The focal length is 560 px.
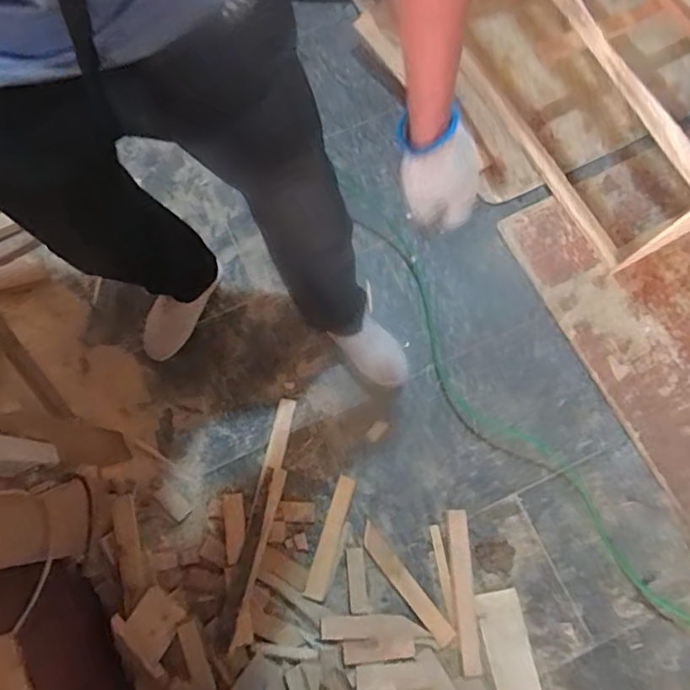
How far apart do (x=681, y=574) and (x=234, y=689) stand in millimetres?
844

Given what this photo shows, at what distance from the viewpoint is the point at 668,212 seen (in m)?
1.320

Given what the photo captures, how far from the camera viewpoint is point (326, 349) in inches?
46.05

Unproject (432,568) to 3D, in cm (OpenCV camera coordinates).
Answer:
(16.3, 42.2, 107.3)

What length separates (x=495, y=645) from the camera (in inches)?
41.01

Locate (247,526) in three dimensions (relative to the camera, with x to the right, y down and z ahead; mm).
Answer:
(-187, 345, 1061)

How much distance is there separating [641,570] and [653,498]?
13.7 centimetres

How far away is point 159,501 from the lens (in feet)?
3.626

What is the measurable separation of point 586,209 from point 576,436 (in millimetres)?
499

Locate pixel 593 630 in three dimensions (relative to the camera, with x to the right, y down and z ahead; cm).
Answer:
(45.6, 52.6, 106.4)

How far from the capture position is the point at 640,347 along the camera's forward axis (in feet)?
3.916

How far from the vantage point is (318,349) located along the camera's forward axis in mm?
1168

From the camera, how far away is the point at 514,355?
118.7 cm

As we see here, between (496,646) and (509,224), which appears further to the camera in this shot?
(509,224)

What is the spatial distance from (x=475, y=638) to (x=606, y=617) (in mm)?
252

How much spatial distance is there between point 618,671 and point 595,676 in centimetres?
4.4

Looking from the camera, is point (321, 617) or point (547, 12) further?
point (547, 12)

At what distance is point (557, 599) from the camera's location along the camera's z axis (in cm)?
107.2

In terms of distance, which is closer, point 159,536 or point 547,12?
point 159,536

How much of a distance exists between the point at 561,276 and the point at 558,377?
22.1 cm

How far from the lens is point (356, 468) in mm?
1111
